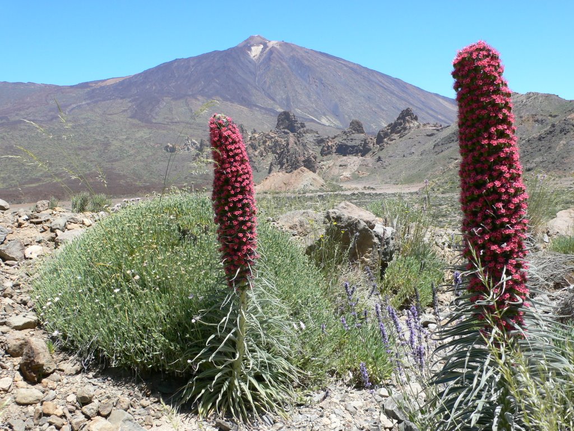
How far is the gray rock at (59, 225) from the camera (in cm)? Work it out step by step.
Edge pixels: (50, 224), (66, 224)
Physical size ≈ 26.8 cm
Size in pixels = 66 - 50 = 16 px
Focal length ≈ 400 px
Depth = focal length · physical size / size in pixels = 400 · 26.8 / 16 = 670.0 cm
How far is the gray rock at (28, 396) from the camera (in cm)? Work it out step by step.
Edge pixels: (14, 396), (43, 396)
Physical size ≈ 22.4 cm
Size in pixels = 43 - 14 = 29 px
Depth = focal length · physical size / size in pixels = 400 · 22.4 / 29 = 309.0 cm
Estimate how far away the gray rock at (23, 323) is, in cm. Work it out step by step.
Edge pixels: (5, 324), (38, 319)
Physical size ≈ 31.8 cm
Size in pixels = √((38 - 5)² + (324 - 319)²) = 33 px
Depth = focal length · physical size / size in pixels = 400 · 31.8 / 33 = 385.5 cm
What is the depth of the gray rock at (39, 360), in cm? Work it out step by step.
Edge pixels: (34, 337), (34, 382)
Physical size ≈ 37.2 cm
Size in pixels = 382 - 337 = 45 px
Depth = focal length · physical size / size in pixels = 400 · 37.2 / 45 = 330.7 cm
